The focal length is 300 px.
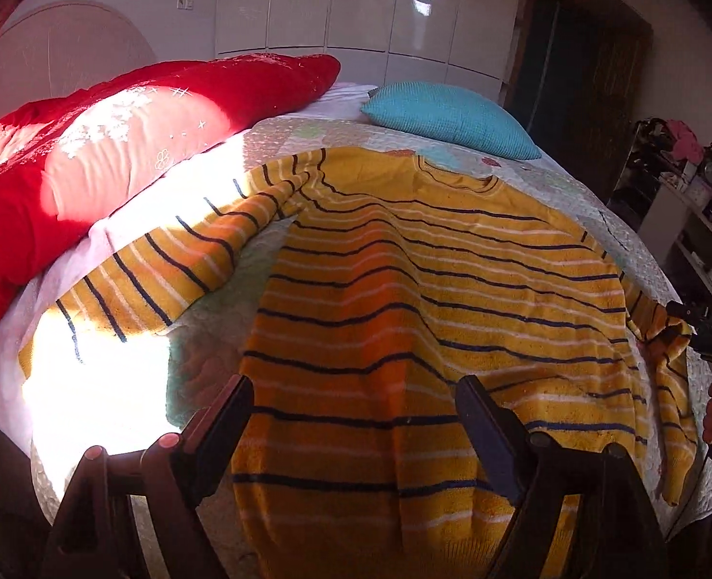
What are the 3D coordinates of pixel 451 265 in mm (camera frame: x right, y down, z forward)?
(94, -24, 282)

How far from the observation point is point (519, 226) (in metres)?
0.351

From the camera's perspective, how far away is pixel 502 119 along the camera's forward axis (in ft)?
1.803

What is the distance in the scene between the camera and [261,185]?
1.115 ft

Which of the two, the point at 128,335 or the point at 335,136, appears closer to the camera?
the point at 128,335

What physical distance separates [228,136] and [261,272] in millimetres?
408

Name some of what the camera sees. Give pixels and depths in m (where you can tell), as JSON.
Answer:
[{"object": "striped yellow sweater", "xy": [406, 322], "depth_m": 0.202}, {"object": "quilted bed", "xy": [575, 201], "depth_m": 0.478}, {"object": "red duvet", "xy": [116, 143]}]

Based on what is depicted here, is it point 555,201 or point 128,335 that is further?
point 555,201

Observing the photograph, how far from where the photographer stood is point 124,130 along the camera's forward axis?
27.4 cm

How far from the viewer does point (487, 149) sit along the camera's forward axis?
58.1 centimetres

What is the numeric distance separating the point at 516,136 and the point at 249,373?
2.321 feet

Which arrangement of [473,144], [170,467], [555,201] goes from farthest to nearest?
[473,144]
[555,201]
[170,467]

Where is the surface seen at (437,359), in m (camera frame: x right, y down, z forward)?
(0.056, 0.048, 0.197)

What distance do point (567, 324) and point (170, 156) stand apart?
578mm

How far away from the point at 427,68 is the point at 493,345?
230.2 centimetres

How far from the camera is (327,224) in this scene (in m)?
0.312

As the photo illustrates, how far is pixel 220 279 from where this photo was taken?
23.5cm

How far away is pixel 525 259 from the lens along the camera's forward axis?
0.302 m
